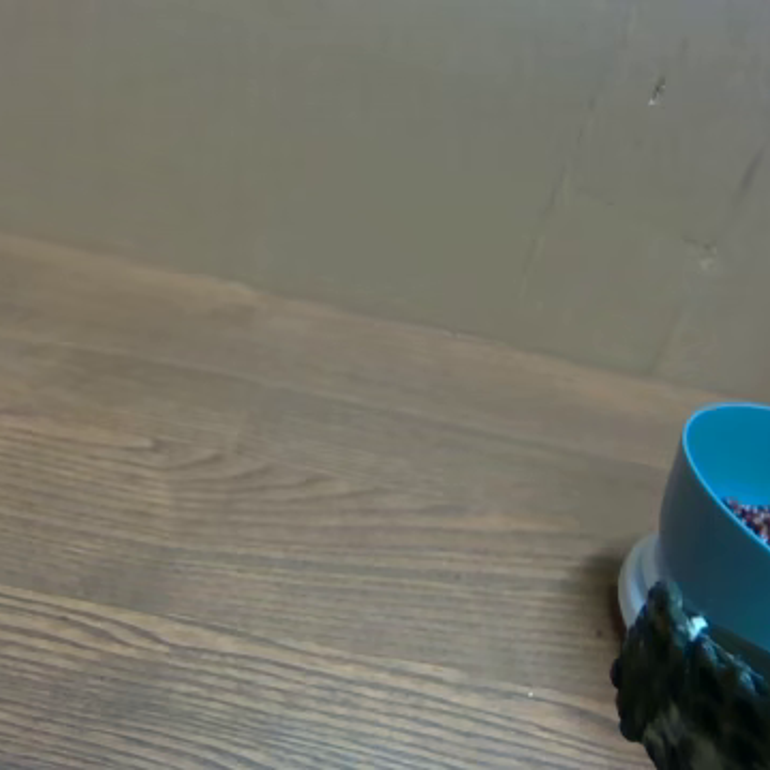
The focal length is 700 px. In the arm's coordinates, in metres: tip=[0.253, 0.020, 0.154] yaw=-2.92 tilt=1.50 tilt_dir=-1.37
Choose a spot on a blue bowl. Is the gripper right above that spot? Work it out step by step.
Blue bowl: at (768, 456)
Spot straight below the gripper: below the picture
Error right in the picture ≈ 0.272 m
Error up in the picture ≈ 0.235 m
Picture right, in the arm's axes = (cos(yaw), sin(yaw)) = (cos(-2.92), sin(-2.92)) = (-0.976, -0.220)
Picture up, in the arm's axes = (-sin(yaw), cos(yaw)) = (0.220, -0.976)
Move = error right × picture right + error up × picture up = 0.272 × (-0.976, -0.220) + 0.235 × (0.220, -0.976) = (-0.214, -0.289) m
Target = tip + move = (0.253, 0.020) + (-0.214, -0.289) = (0.039, -0.269) m
Length of the move = √((-0.214)² + (-0.289)²) = 0.360 m
Lined up (within 0.02 m)? 0.360 ≥ 0.02, so no
